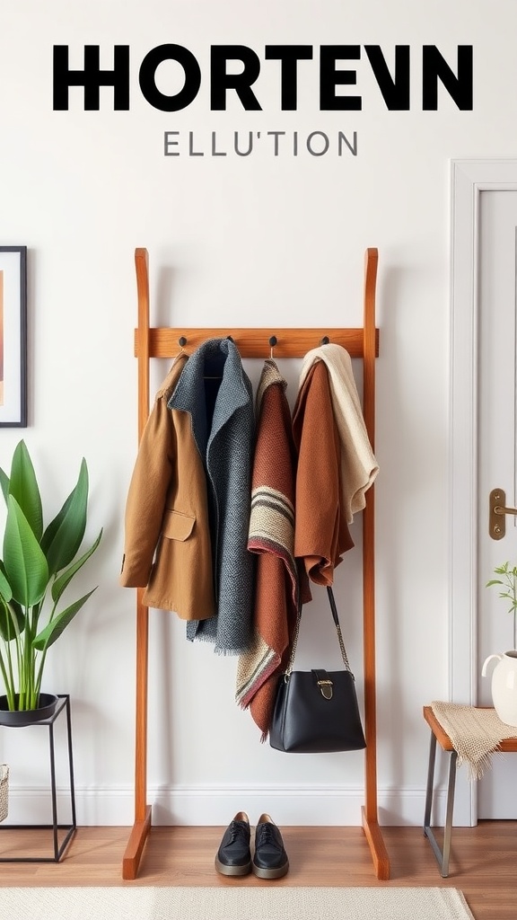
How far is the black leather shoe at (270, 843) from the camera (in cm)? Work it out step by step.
Opposite edges: (267, 815), (267, 880)
Real span across the line of sight ≈ 17.0 cm
Span in the image = 880 − 815 = 65 px
Focal length ≈ 730 px
Distance = focal length × real span / span in the image = 730 × 17.0 / 65 = 190.9 cm
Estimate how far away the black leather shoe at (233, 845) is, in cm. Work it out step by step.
Opposite edges: (239, 812), (238, 877)
Real span across the line of sight ≈ 17.2 cm
Span in the image = √((239 − 238)² + (877 − 812)²) = 65 px
Distance = focal length × real span / span in the image = 730 × 17.2 / 65 = 193.2 cm
